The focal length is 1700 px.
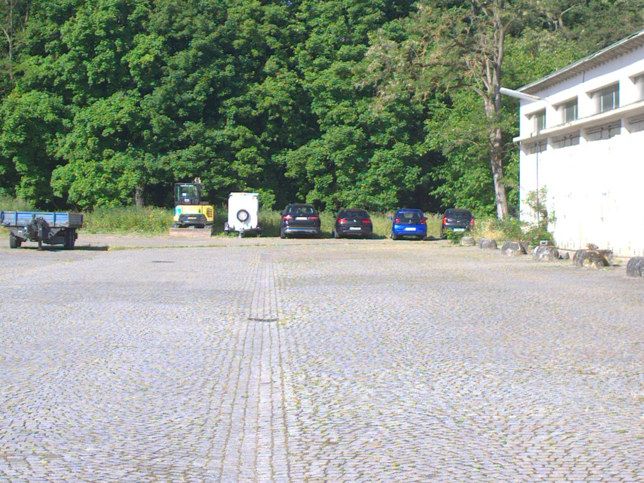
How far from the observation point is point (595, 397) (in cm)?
1321

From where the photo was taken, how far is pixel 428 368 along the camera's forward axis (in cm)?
1593

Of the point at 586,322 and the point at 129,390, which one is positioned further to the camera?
the point at 586,322

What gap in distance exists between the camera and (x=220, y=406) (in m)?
13.1

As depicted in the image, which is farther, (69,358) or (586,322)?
(586,322)

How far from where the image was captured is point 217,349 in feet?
61.2

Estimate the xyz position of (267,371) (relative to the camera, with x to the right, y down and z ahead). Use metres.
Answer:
(-0.53, 1.25, 16.45)

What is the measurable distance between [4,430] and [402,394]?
12.0 feet

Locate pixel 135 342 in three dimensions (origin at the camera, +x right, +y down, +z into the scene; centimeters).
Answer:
(-212, 114, 1924)

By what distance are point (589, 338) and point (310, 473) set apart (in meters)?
9.77

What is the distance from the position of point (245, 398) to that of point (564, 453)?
13.3ft

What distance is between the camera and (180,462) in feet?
33.5

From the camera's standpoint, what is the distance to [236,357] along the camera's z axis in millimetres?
17693

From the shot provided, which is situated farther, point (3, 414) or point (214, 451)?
point (3, 414)

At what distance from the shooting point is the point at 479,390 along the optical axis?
45.6 ft

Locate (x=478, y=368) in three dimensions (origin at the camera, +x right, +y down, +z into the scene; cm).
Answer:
(146, 118, 1594)

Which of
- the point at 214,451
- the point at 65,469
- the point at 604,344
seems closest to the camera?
the point at 65,469

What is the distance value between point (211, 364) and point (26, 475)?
731cm

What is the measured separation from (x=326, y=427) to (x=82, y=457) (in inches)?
82.2

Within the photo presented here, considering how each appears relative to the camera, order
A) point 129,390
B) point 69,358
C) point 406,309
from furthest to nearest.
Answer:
point 406,309, point 69,358, point 129,390

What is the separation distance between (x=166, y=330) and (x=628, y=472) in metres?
12.0

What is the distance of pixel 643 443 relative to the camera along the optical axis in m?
10.7

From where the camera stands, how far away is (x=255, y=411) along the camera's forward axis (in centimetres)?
1288
